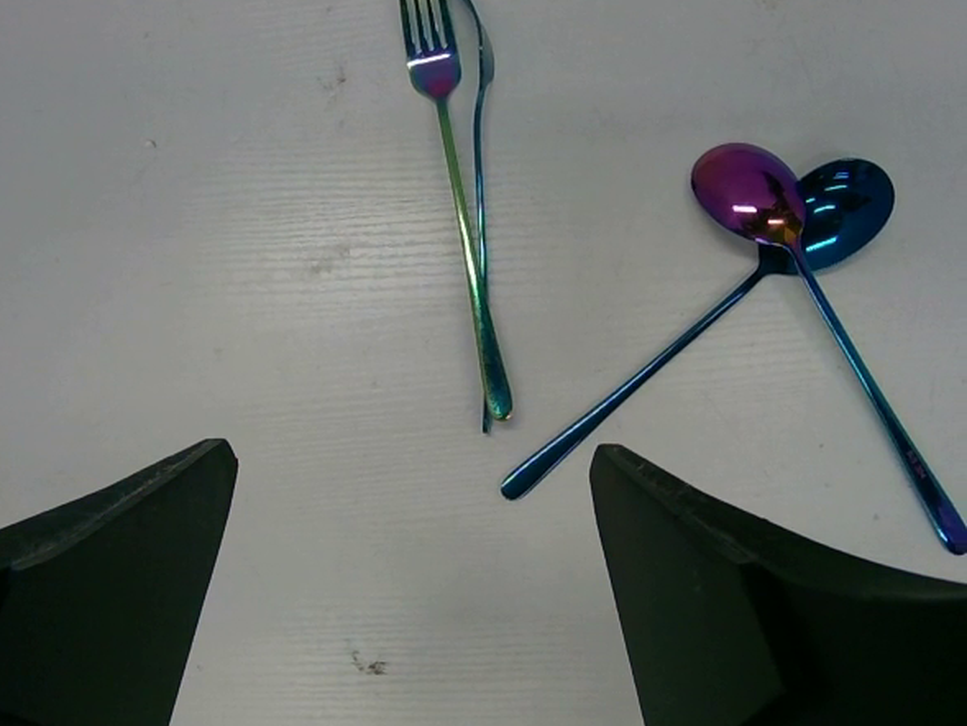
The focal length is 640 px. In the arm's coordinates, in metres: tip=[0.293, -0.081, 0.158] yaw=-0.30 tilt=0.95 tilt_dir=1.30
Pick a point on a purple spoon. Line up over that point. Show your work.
Purple spoon: at (742, 184)
Spot straight below the gripper: (437, 440)
Gap right in the picture ≈ 0.132 m
Gap up in the picture ≈ 0.109 m
Picture right, in the arm's axes = (cos(yaw), sin(yaw)) = (cos(-0.30), sin(-0.30)) = (0.955, -0.296)
Picture up, in the arm's axes = (-sin(yaw), cos(yaw)) = (0.296, 0.955)
Move = gap right * picture right + gap up * picture up = 0.132 * (0.955, -0.296) + 0.109 * (0.296, 0.955) = (0.158, 0.065) m
New position = tip + move = (0.293, -0.081) + (0.158, 0.065) = (0.451, -0.016) m
Distance to move = sqrt(0.158^2 + 0.065^2) = 0.171 m
Lined up before the move (within 0.02 m)? 0.171 >= 0.02, so no
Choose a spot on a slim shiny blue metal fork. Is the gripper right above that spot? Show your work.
Slim shiny blue metal fork: at (432, 51)
Spot straight below the gripper: (437, 440)
Gap right in the picture ≈ -0.001 m
Gap up in the picture ≈ 0.177 m
Picture right, in the arm's axes = (cos(yaw), sin(yaw)) = (cos(-0.30), sin(-0.30)) = (0.955, -0.296)
Picture up, in the arm's axes = (-sin(yaw), cos(yaw)) = (0.296, 0.955)
Move = gap right * picture right + gap up * picture up = -0.001 * (0.955, -0.296) + 0.177 * (0.296, 0.955) = (0.051, 0.169) m
New position = tip + move = (0.293, -0.081) + (0.051, 0.169) = (0.344, 0.088) m
Distance to move = sqrt(0.051^2 + 0.169^2) = 0.177 m
Lined up (within 0.02 m)? 0.177 >= 0.02, so no
